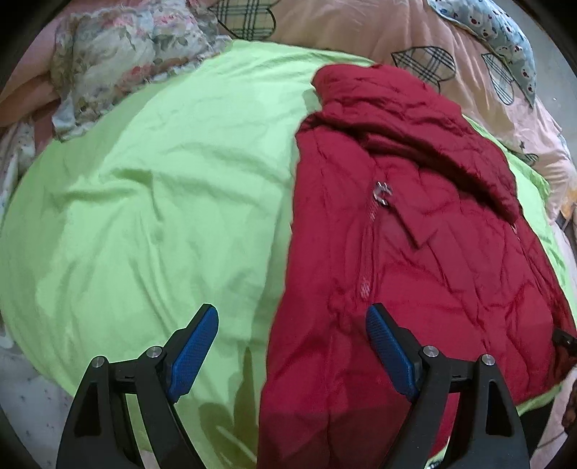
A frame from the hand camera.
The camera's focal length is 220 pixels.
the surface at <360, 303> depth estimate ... 13.0 cm
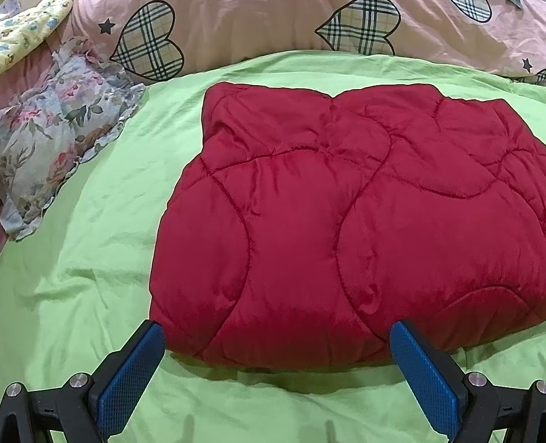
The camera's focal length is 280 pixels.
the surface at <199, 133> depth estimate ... 46.4 cm
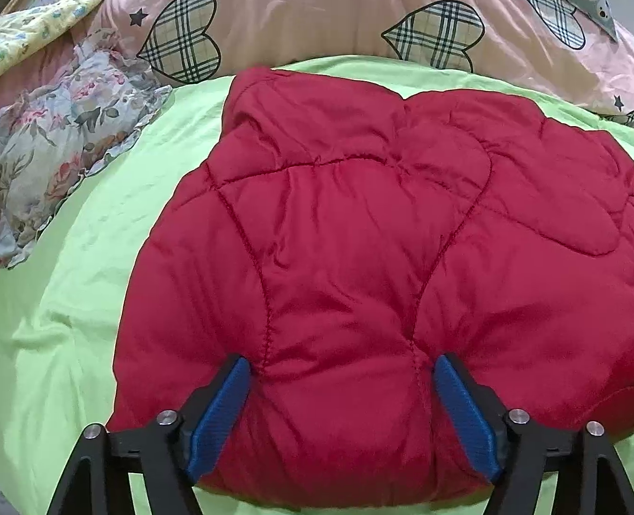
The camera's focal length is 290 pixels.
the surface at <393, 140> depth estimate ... 16.5 cm
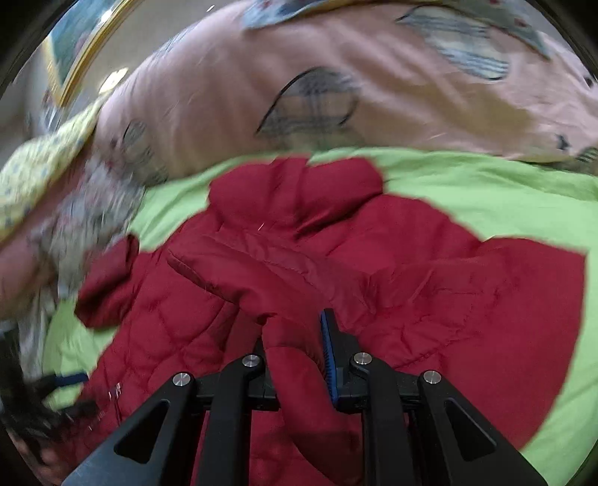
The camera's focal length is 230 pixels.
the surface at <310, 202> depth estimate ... 28.4 cm
